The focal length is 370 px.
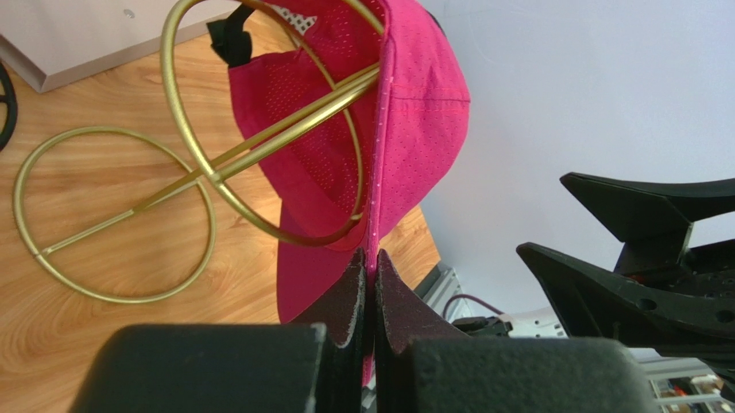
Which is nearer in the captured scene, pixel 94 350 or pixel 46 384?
pixel 46 384

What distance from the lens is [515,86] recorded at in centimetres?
75.3

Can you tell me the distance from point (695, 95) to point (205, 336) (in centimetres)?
85.4

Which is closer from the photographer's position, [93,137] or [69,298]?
[69,298]

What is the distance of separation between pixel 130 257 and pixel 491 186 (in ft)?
2.272

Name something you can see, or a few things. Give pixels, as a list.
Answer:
- magenta perforated-fabric baseball cap (414, 112)

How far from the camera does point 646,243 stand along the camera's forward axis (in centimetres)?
29.0

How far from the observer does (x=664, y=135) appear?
0.664m

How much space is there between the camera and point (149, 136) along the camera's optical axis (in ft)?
1.077

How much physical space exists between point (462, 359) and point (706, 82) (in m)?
0.846

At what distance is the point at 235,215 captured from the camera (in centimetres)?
38.1

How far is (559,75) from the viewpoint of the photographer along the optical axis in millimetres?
715

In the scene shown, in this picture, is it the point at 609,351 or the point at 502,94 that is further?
the point at 502,94

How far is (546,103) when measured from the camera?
0.733 metres

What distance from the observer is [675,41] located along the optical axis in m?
0.632

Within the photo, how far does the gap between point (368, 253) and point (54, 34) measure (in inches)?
12.01

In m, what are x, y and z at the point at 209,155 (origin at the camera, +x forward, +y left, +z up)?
(0.378, 0.166, 0.055)

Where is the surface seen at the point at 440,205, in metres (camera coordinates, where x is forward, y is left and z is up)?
(0.863, -0.157, 0.011)
